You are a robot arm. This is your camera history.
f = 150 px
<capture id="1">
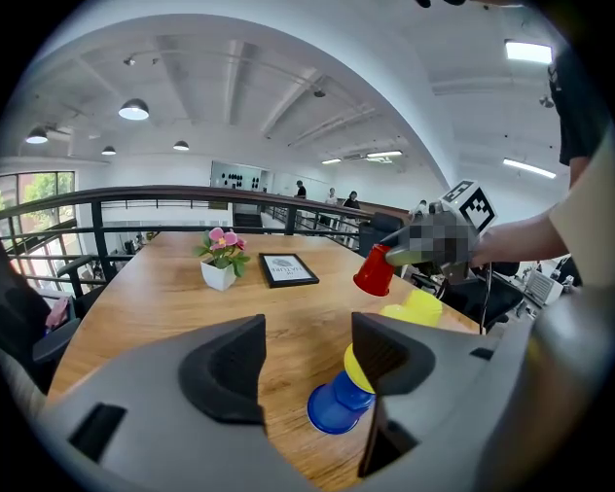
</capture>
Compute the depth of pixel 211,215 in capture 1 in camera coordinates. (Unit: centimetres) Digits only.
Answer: 434
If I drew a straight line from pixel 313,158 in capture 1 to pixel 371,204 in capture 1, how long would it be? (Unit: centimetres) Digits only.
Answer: 302
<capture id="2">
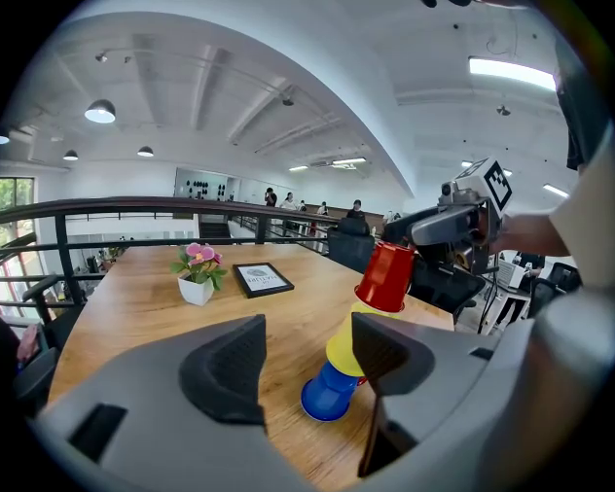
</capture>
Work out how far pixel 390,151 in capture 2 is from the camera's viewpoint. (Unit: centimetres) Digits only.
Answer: 191
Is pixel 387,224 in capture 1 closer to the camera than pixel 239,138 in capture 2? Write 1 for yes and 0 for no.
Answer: 1
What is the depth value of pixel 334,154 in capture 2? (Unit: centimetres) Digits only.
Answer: 443
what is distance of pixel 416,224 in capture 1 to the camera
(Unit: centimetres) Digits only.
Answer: 24
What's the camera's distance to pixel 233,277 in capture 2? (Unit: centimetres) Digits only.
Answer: 45
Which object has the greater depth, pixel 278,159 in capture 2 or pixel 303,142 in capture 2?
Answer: pixel 278,159 in capture 2
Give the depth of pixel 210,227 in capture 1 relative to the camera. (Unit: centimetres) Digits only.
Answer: 76
